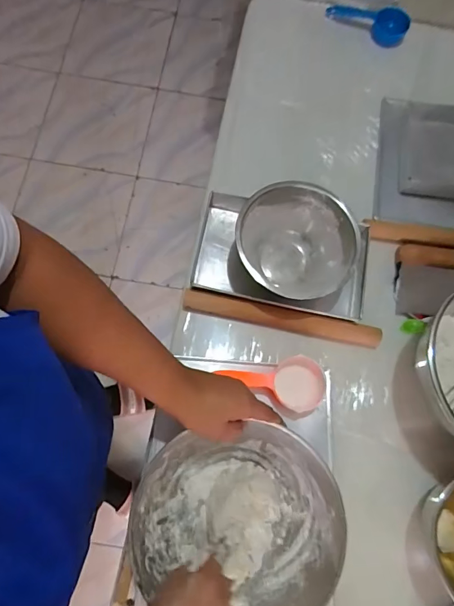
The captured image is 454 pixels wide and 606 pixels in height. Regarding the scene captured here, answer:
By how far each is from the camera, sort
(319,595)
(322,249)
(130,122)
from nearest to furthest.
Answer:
(319,595)
(322,249)
(130,122)

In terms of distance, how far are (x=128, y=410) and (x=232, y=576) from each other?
33.98 inches

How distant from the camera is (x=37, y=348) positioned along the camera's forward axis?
28.2cm

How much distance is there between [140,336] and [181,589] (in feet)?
0.826

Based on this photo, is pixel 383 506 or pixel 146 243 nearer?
pixel 383 506

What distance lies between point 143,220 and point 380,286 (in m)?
1.010

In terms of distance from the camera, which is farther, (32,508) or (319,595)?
(319,595)

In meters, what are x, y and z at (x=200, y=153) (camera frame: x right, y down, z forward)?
(-0.102, -0.564, 1.522)

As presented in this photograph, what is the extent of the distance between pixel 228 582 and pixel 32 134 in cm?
165.9

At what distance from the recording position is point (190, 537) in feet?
1.753

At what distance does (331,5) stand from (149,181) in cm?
84.9

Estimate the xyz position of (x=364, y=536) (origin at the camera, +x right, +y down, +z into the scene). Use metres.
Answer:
(0.187, 0.317, 0.560)

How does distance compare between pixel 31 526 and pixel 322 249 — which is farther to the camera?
pixel 322 249

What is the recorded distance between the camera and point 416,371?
0.636 meters

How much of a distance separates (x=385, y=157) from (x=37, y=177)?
4.160ft

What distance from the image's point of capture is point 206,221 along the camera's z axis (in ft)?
2.189

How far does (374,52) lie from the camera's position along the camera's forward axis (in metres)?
0.801

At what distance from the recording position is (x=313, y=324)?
616mm

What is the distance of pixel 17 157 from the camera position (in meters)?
1.519

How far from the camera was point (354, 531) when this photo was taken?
0.560 m

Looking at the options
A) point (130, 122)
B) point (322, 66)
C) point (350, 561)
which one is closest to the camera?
point (350, 561)

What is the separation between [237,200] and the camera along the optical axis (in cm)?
66.4

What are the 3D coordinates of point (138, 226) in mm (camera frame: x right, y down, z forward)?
(-323, -280, 1463)
